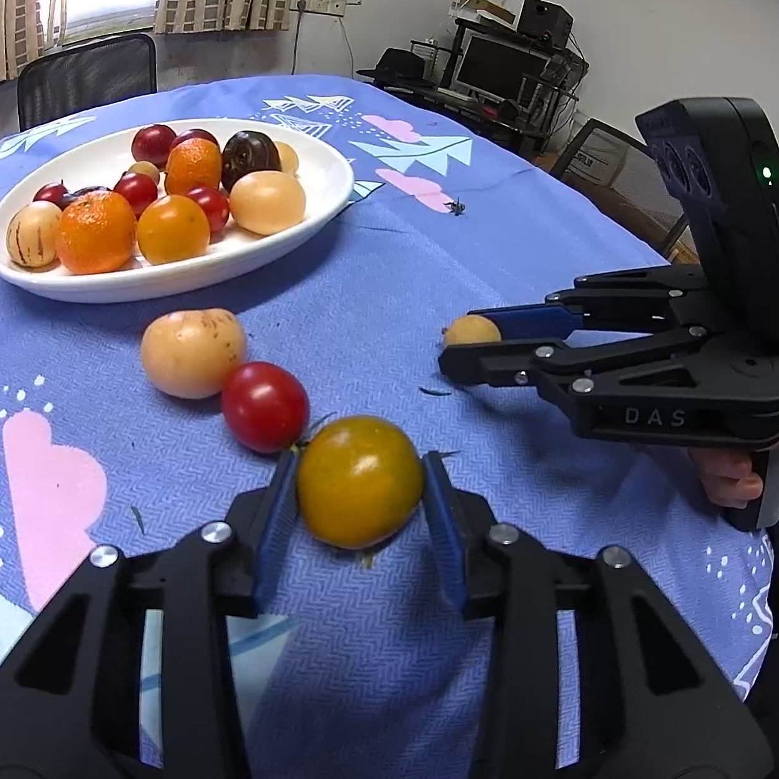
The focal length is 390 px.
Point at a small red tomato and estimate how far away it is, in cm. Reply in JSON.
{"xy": [266, 406], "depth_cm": 12.2}
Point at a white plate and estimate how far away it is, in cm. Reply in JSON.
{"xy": [325, 174], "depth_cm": 25.2}
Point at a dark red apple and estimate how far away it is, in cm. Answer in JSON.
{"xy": [151, 143], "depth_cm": 23.7}
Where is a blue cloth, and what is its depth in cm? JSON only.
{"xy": [360, 675], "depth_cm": 8.5}
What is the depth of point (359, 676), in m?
0.09
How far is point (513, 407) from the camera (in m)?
0.17
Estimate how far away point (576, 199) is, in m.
0.35
